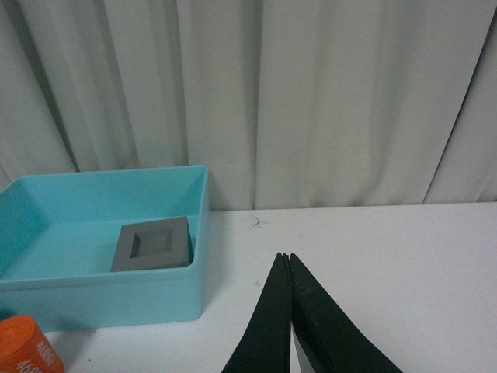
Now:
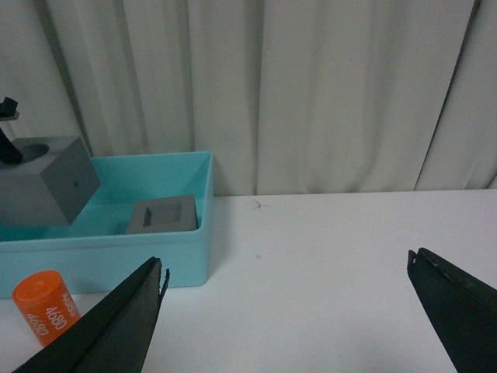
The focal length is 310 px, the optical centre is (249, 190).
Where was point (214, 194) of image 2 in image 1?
[210, 209]
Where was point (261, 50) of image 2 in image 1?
[259, 56]
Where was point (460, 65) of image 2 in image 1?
[478, 72]
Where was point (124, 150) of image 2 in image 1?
[111, 164]
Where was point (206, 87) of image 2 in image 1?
[199, 97]
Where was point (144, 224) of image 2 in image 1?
[132, 255]
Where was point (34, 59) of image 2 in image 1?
[6, 68]
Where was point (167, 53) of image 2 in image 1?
[155, 60]
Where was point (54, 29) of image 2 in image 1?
[28, 34]
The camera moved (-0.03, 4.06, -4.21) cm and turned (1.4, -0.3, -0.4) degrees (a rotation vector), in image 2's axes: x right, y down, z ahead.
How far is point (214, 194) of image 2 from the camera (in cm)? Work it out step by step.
In image 1: (210, 209)
Lens distortion: small
With the camera's turn undone = (210, 209) rotated by (-1.4, 0.3, 0.4) degrees = (211, 216)
Parallax in y = 216 − 194 = 22 px
Pixels from centre = 216 − 190 = 26 px
Depth = (focal length × move down − pixels from centre × move ahead) ÷ parallax = (310 × 4.06 − 26 × (-4.21)) ÷ 22 = (1258.6 − (-109.46)) ÷ 22 = 1368.06 ÷ 22 = 62.2 cm
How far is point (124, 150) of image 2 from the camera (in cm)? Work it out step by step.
In image 1: (111, 164)
Lens distortion: small
With the camera's turn undone = (111, 164) rotated by (-1.4, 0.3, 0.4) degrees = (113, 171)
Parallax in y = 171 − 150 = 21 px
Pixels from centre = 171 − 190 = -19 px
Depth = (focal length × move down − pixels from centre × move ahead) ÷ parallax = (310 × 4.06 − (-19) × (-4.21)) ÷ 21 = (1258.6 − 79.99) ÷ 21 = 1178.61 ÷ 21 = 56.1 cm
